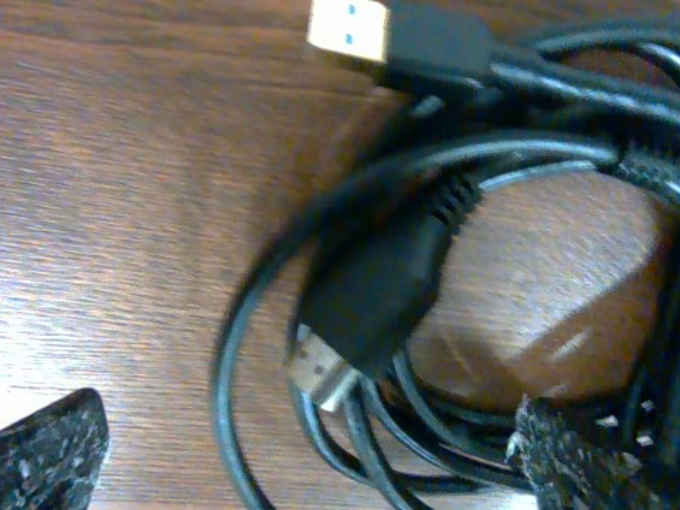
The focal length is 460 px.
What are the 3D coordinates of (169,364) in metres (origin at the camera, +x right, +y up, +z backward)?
(-0.050, -0.032, -0.134)

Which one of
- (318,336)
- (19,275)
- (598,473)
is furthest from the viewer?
(19,275)

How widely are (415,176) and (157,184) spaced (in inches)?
2.66

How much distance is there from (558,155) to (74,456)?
0.363ft

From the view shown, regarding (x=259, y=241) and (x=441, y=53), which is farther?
(x=259, y=241)

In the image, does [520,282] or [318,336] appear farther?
[520,282]

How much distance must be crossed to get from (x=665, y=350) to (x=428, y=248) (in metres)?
0.084

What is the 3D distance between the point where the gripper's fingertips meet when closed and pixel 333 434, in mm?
50

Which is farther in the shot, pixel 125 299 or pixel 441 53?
pixel 125 299

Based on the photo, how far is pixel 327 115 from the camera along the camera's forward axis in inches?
4.65

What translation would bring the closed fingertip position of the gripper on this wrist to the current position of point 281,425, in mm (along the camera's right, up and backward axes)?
(-14, -19, -45)

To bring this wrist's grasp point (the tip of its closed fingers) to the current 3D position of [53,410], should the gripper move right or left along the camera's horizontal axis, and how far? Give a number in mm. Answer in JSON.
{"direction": "left", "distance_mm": 46}

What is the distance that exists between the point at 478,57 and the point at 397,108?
0.116 feet

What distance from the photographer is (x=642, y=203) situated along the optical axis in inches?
5.05

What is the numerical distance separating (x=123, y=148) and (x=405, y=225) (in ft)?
0.251

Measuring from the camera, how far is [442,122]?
0.338 ft

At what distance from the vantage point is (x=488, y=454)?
13.4 centimetres

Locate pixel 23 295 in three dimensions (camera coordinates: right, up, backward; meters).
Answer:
(-0.089, -0.011, -0.126)

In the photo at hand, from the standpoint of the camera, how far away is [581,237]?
130 millimetres

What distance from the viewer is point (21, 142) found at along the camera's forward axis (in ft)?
0.381

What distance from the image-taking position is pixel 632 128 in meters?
0.094

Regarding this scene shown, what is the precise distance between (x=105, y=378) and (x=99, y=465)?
1.87 inches

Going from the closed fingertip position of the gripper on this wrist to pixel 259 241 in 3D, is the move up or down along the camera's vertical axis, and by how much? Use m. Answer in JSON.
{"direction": "up", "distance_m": 0.038}

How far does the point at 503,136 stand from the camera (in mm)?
94

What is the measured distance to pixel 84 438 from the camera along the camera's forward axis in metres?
0.084

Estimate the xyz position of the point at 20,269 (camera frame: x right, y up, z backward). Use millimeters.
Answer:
(-89, -4, -124)

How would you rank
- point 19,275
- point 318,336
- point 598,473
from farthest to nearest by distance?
point 19,275
point 318,336
point 598,473
